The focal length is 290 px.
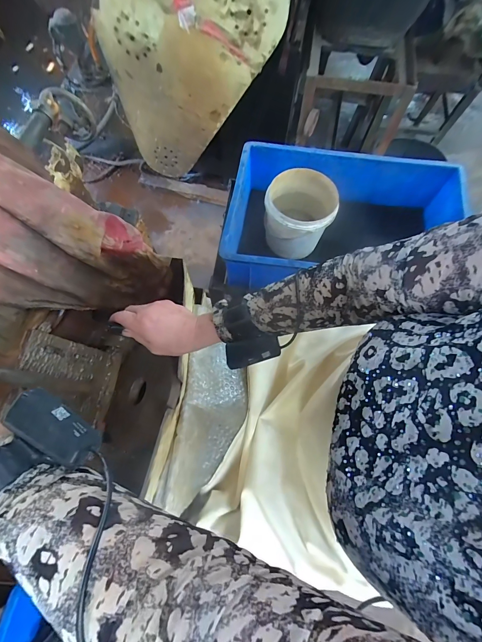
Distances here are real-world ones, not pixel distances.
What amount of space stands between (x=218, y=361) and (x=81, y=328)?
0.313 m

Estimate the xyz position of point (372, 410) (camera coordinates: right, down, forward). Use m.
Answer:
(0.111, 0.075, 0.246)

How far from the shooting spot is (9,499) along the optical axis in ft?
0.643

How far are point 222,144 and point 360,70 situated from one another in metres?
1.305

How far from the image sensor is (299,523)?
0.457 m

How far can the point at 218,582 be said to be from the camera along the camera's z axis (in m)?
0.171

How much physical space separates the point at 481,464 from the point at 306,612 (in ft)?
0.434

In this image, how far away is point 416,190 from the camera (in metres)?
0.756

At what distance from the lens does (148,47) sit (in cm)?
96.8

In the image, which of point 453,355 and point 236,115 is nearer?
point 453,355

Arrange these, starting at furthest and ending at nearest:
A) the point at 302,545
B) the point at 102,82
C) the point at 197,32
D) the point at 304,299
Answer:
1. the point at 102,82
2. the point at 197,32
3. the point at 302,545
4. the point at 304,299

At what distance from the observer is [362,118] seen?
69.46 inches

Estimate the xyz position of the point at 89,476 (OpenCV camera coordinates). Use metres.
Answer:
(-0.120, 0.123, 0.230)

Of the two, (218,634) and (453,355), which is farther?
(453,355)

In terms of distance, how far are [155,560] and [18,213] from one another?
45.7 cm

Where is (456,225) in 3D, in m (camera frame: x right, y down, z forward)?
(0.183, -0.081, 0.250)

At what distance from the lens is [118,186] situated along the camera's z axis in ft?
5.413

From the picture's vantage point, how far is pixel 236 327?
392 millimetres

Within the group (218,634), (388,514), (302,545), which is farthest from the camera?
(302,545)

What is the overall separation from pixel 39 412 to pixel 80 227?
0.333m

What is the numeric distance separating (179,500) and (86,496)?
362 mm

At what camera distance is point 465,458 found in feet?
0.614

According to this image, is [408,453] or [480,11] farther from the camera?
[480,11]
